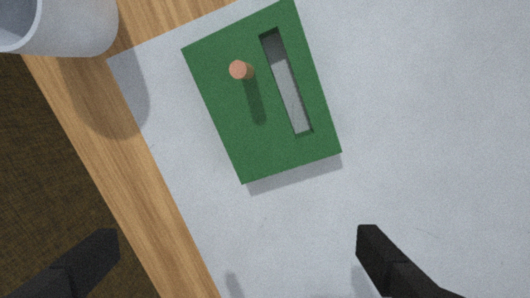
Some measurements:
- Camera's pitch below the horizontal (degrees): 72
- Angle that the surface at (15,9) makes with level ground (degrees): 86
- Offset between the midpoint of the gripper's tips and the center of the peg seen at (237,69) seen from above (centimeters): 7
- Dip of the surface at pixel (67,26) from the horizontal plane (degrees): 89
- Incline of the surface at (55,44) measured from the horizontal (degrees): 89
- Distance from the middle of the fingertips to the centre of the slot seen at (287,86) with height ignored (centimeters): 6
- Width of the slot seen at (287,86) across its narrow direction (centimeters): 1
